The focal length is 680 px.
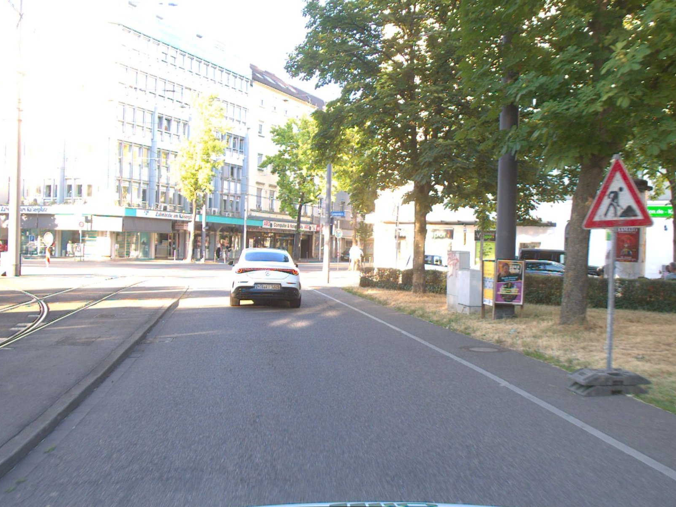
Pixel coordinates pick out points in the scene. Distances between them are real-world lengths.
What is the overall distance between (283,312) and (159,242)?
177 feet

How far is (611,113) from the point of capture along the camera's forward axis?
413 inches

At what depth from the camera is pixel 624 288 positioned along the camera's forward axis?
17.2 meters

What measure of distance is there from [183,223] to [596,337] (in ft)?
175

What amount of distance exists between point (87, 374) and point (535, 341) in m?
6.66

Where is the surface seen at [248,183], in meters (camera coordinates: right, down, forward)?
(-9.47, -7.02, 72.49)

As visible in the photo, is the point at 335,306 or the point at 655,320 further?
the point at 335,306

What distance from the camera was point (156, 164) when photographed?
2336 inches

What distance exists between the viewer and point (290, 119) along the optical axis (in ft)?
245

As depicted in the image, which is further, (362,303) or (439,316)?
(362,303)

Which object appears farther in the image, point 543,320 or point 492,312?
point 492,312

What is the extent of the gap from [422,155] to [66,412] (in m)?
13.9

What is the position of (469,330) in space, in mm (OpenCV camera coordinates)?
(2457, 1376, 12760)

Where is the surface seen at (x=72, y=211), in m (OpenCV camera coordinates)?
(-20.45, -3.05, 52.96)

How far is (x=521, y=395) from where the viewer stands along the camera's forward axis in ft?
23.8

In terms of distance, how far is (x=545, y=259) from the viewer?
30508 millimetres

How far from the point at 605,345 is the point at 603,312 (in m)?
4.59

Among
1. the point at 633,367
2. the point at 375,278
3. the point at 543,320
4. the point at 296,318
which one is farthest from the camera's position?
the point at 375,278

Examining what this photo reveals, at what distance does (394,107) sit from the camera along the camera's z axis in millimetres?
20182

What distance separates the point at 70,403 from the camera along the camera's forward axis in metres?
6.51

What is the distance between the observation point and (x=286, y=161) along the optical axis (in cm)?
7176

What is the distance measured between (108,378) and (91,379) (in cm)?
30

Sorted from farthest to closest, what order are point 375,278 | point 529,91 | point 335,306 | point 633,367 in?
point 375,278, point 335,306, point 529,91, point 633,367
